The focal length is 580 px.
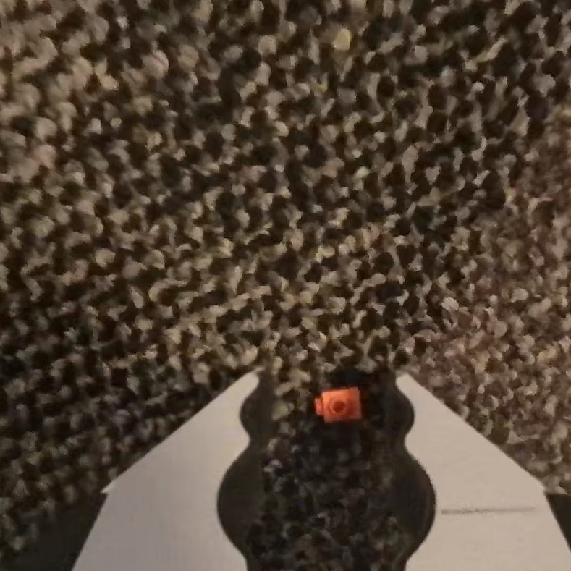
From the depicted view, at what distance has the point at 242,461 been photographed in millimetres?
99

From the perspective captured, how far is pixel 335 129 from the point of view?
0.156 metres

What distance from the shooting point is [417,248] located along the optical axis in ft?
0.511

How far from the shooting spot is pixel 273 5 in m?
0.156

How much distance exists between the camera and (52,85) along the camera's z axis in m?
0.156

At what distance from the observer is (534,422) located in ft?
0.507

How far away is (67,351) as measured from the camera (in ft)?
0.510

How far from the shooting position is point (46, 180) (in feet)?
0.511

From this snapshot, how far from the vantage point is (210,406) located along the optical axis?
116 mm

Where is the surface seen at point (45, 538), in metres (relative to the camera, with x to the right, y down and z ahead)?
(-0.035, 0.038, 0.082)
